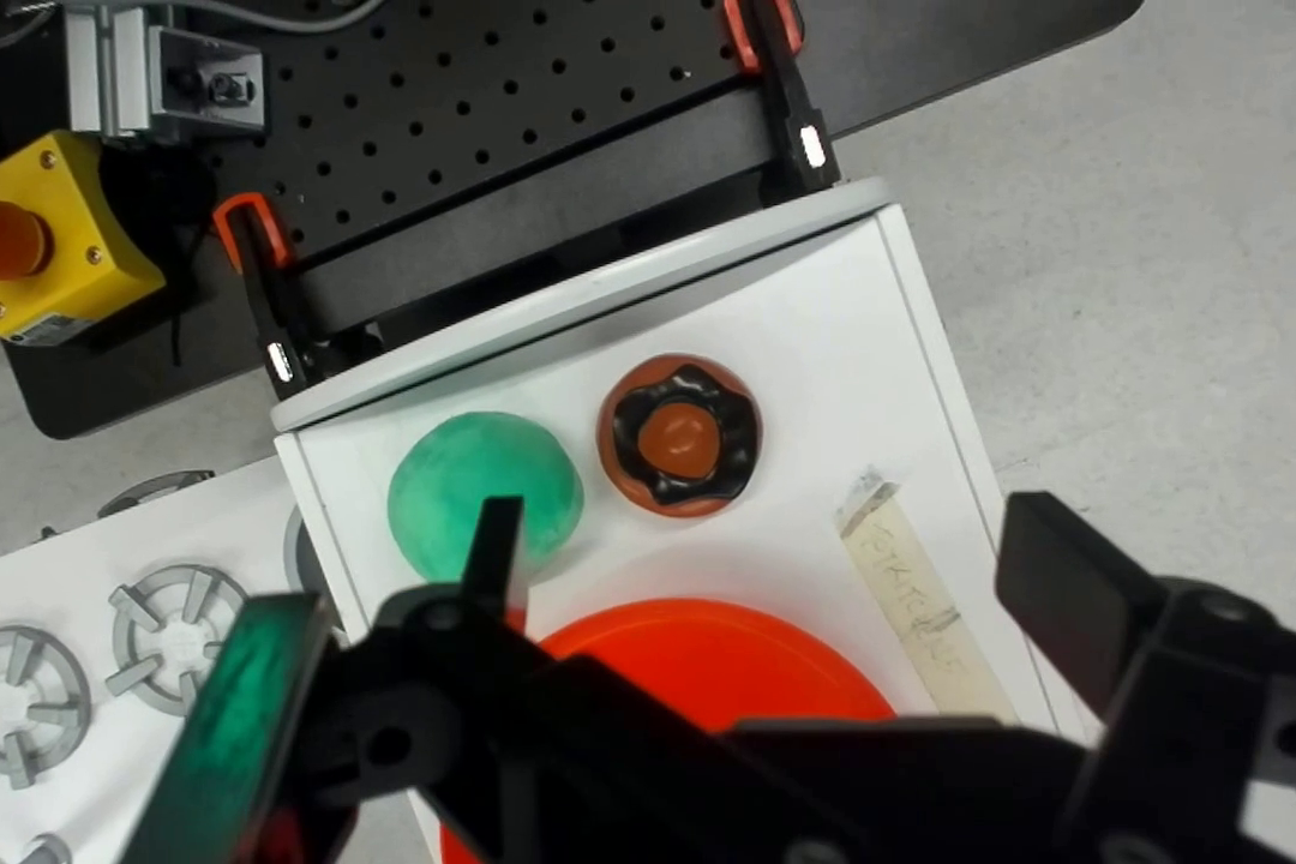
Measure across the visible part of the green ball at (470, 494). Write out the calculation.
Actual span ≈ 6.6 cm
Edges: (387, 511), (578, 474)
Apparent span = √((578 - 387)² + (511 - 474)²) = 195 px
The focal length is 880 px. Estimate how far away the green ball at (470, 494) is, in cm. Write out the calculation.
Distance from the camera = focal length × actual span / apparent span = 880 × 6.6 / 195 = 29.8 cm
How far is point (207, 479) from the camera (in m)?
0.803
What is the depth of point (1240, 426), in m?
1.116
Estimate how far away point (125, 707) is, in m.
0.779
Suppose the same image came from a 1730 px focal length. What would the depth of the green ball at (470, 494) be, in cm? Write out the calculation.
Distance from the camera = focal length × actual span / apparent span = 1730 × 6.6 / 195 = 58.6 cm
